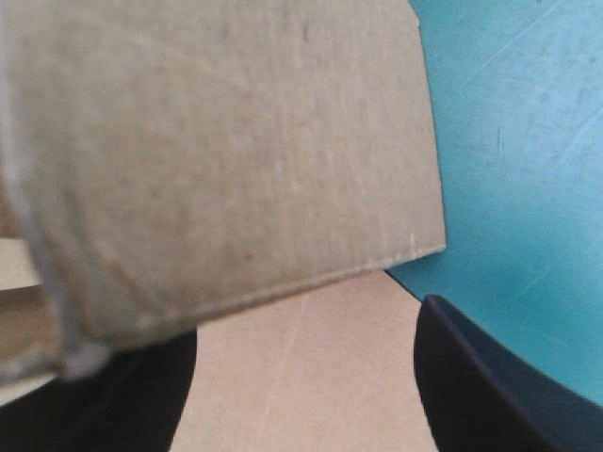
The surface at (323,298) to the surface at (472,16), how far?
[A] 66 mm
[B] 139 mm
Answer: B
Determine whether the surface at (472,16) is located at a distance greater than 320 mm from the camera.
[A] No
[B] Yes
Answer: A
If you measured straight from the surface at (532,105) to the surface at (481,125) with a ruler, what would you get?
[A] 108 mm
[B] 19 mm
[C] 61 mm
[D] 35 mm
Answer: B
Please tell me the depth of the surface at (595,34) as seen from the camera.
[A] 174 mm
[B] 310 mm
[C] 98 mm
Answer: A
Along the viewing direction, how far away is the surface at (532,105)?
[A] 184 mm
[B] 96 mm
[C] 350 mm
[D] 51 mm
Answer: A
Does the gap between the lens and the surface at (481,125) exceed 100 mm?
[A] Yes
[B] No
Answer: A
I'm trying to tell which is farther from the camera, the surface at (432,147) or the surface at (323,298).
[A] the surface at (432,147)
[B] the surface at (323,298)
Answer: B
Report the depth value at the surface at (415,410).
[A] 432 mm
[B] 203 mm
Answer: B
